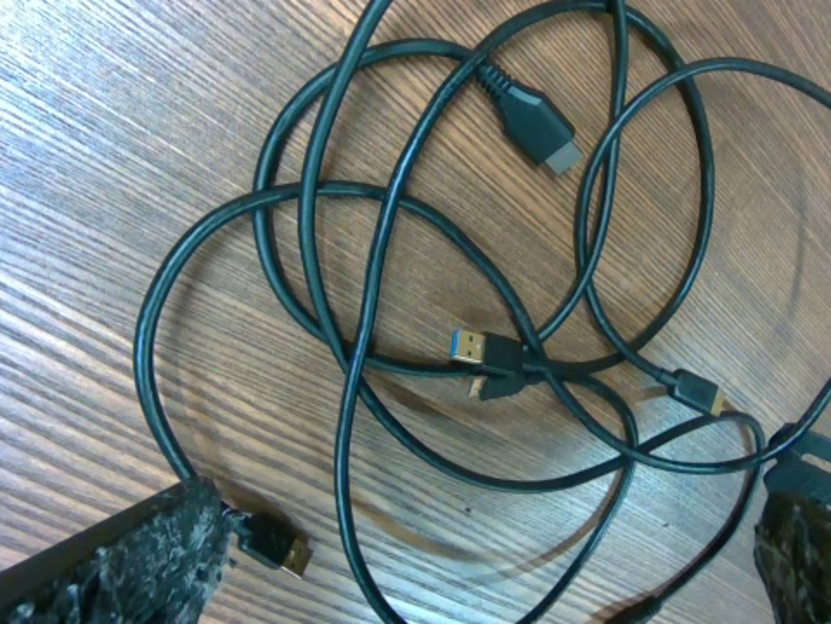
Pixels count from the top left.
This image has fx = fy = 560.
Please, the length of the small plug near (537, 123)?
5.1cm
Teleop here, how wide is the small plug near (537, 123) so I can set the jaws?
2.1cm
